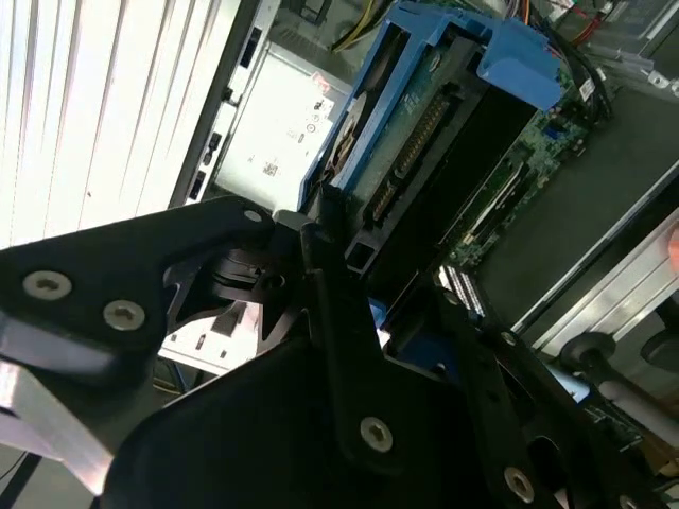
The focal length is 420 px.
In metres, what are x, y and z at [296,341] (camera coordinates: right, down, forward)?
(-0.008, 0.018, 0.084)

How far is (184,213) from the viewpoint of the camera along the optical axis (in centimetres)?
9.6

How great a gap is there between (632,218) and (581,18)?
17.6 centimetres

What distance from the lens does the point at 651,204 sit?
1.095 ft

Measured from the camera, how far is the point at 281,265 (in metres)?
0.112

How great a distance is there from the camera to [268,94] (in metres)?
0.302

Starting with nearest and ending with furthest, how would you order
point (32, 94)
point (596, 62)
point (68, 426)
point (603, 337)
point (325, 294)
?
point (68, 426), point (325, 294), point (596, 62), point (32, 94), point (603, 337)

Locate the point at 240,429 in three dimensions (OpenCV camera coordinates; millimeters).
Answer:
(-15, 27, 63)

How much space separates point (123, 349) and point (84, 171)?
0.535 metres

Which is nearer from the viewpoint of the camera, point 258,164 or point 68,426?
point 68,426

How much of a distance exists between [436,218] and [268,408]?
0.238 ft

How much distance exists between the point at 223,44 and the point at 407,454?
0.281m

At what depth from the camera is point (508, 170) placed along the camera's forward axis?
1.370ft

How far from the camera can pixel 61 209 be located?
53.4 cm

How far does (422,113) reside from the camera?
4.33 inches

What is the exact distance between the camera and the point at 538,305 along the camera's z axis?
1.285 feet

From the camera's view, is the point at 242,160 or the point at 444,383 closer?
the point at 444,383
